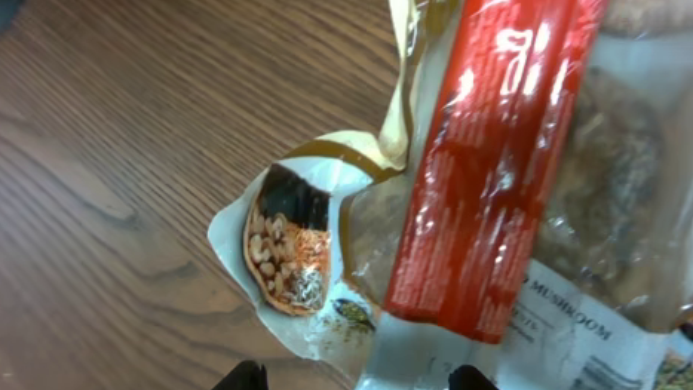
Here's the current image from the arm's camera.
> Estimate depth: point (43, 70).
Approximately 0.25 m.
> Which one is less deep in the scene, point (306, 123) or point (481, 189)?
Point (481, 189) is nearer.
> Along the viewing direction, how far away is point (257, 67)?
I'd say 0.19 m.
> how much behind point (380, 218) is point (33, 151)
Estimated 0.13 m.
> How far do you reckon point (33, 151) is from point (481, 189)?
About 0.24 m apart.
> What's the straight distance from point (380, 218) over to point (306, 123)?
0.07 m
